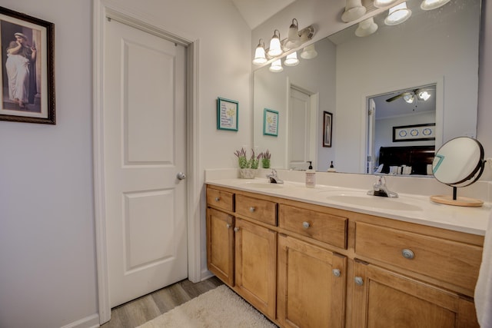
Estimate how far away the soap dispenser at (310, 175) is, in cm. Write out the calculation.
Edge pixels: (310, 161), (310, 187)
Real size ≈ 19.7 cm
Size in pixels = 187 - 161 = 26 px
Focal length ≈ 210 px
Distance from the camera = focal length · real size / size in pixels = 210 · 19.7 / 26 = 159.1 cm
